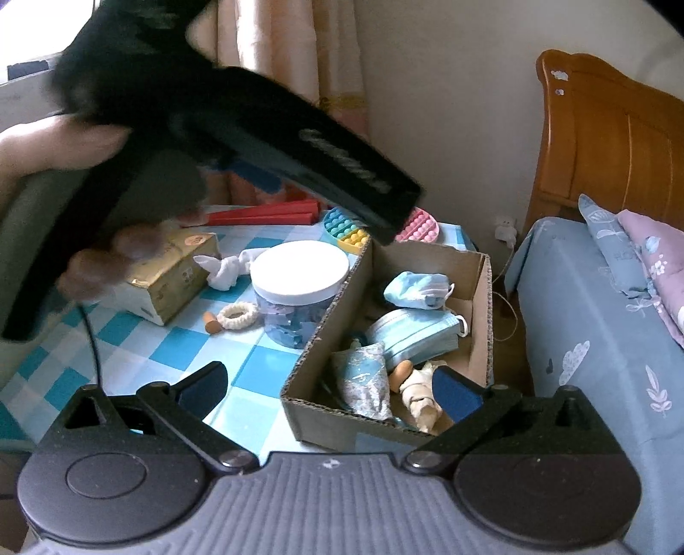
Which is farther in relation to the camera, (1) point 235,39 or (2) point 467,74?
(2) point 467,74

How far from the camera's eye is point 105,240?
97 millimetres

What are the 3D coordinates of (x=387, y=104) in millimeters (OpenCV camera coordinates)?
(203, -683, 993)

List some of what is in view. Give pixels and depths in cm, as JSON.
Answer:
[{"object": "small cloth doll", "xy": [417, 397], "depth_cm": 22.9}, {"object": "tissue box", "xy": [167, 273], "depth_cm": 33.6}, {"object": "blue patterned pouch", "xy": [364, 380], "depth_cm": 24.0}, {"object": "cardboard box", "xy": [485, 299], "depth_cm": 26.4}, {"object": "white scrunchie", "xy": [237, 316], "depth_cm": 35.8}, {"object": "white-lidded jar", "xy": [299, 278], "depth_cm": 29.7}]

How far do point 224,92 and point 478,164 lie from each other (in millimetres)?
1197

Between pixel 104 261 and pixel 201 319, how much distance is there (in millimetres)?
273

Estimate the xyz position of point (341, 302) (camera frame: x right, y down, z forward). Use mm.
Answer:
(9, 8, 281)

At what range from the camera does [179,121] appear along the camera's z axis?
7.4 cm

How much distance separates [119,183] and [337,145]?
7.2 cm

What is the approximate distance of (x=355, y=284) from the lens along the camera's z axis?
0.316 metres

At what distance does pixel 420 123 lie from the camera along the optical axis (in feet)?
3.301

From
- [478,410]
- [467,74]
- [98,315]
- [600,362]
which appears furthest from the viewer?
[467,74]

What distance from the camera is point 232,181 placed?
75.8 centimetres

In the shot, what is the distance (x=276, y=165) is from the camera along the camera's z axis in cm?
8.9

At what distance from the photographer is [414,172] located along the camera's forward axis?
1.123 metres

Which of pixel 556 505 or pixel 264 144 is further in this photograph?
pixel 264 144

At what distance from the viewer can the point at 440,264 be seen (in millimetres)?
342

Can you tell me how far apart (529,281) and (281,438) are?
960 mm
